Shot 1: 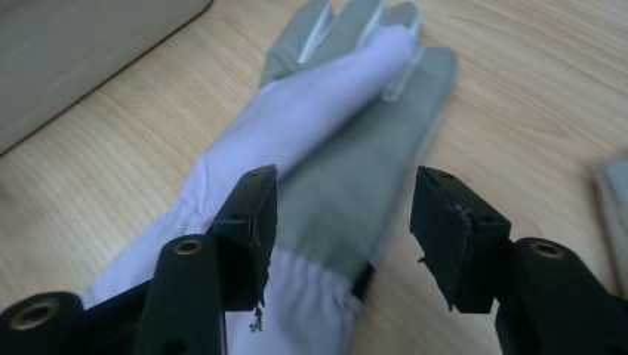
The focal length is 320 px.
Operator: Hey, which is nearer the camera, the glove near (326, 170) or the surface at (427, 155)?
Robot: glove near (326, 170)
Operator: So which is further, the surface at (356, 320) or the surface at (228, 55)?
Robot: surface at (228, 55)
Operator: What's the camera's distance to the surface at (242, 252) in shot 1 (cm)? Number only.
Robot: 7.2
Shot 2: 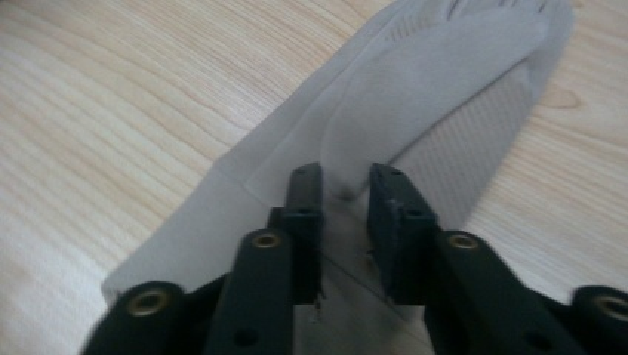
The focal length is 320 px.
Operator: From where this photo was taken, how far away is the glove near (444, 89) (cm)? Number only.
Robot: 13.4
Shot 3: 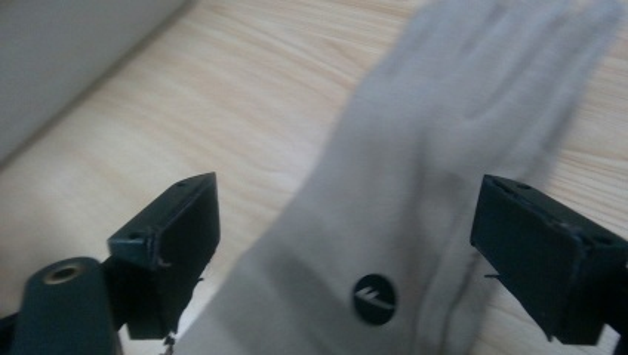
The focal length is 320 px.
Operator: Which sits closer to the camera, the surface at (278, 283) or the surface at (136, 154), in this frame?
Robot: surface at (278, 283)
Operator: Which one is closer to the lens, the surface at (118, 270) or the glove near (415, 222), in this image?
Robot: surface at (118, 270)
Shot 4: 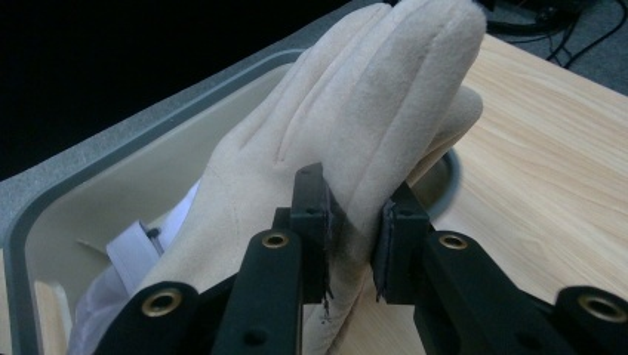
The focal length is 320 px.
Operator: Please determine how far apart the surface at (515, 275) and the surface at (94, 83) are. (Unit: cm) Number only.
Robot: 140.5
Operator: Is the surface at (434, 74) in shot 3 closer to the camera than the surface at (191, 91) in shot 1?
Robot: yes
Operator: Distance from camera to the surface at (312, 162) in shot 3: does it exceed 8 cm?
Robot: yes
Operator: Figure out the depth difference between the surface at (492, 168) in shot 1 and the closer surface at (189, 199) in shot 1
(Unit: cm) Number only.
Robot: 3.0
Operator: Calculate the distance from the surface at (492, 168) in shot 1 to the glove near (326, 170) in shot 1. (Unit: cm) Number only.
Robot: 9.7
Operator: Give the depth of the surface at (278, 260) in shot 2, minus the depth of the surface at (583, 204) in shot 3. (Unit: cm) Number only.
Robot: -6.8
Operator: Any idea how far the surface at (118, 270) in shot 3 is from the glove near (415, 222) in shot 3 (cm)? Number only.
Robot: 11.5
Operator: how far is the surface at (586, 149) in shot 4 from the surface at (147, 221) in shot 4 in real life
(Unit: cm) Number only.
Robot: 40.2
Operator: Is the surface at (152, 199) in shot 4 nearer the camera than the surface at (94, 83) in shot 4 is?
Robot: yes
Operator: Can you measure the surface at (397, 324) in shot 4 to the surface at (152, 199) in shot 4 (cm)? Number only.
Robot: 23.1
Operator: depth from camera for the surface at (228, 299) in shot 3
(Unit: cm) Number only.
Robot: 14.0
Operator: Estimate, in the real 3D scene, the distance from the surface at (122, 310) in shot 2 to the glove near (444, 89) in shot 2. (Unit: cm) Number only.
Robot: 13.2
